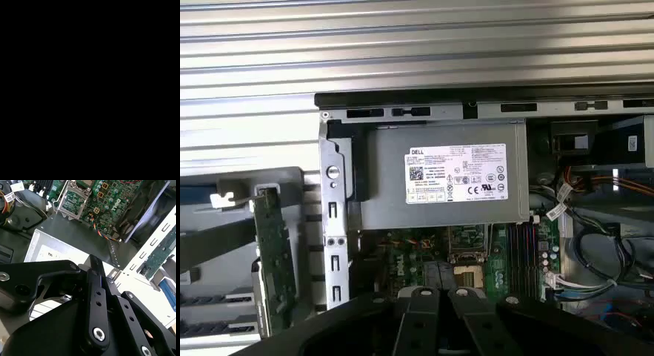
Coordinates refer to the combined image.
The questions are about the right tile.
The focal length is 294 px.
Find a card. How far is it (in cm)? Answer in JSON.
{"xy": [271, 260], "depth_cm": 31.4}
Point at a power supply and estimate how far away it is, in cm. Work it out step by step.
Location: (443, 185)
Endpoints: (369, 176), (526, 169)
Size in pixels = √((526 − 369)² + (176 − 169)²) = 157 px
Physical size ≈ 12.0 cm
Distance = focal length × physical size / size in pixels = 294 × 12.0 / 157 = 22.5 cm
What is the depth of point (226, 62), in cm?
37.2
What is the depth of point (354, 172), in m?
0.21
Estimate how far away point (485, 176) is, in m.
0.22
